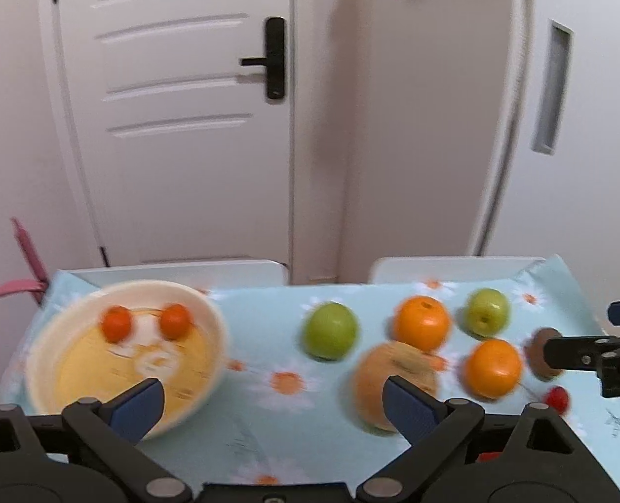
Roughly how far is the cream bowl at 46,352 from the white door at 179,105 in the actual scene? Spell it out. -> One hundred centimetres
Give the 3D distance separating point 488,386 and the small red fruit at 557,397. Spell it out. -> Eight centimetres
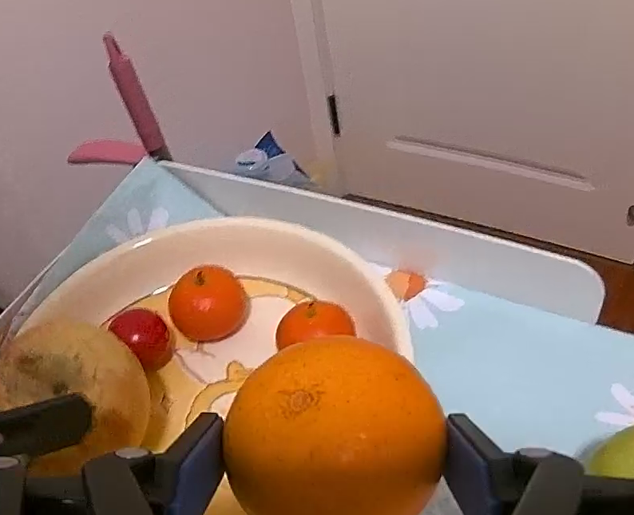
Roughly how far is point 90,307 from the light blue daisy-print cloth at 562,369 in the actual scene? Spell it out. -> Twenty-four centimetres
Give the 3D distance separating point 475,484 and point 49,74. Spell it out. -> Eighty-four centimetres
